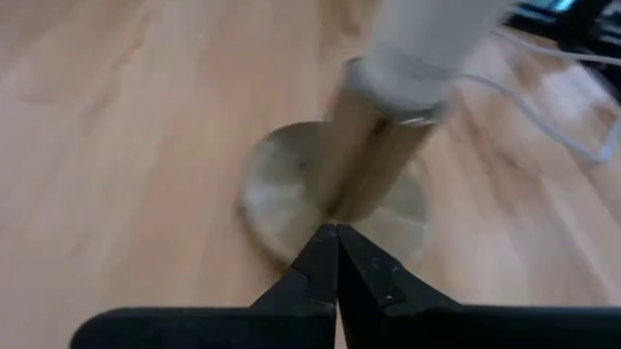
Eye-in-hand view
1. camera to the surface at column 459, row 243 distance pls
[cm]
19.4 centimeters
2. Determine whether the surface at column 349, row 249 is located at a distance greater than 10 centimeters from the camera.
no
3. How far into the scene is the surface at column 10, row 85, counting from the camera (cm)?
17.6 centimeters
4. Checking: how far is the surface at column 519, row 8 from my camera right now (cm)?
47.7 centimeters
